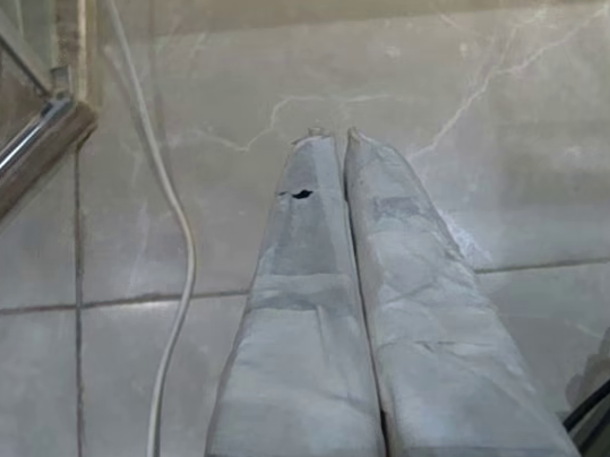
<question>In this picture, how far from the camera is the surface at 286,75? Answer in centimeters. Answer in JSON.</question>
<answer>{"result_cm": 67.8}</answer>
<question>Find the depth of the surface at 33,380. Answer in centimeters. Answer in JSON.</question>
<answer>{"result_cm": 59.8}</answer>
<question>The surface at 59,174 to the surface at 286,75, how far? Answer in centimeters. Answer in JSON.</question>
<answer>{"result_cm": 22.5}</answer>
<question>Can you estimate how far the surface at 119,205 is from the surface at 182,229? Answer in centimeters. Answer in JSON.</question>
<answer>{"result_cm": 6.0}</answer>
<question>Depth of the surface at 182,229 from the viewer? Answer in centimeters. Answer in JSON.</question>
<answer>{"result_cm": 63.9}</answer>
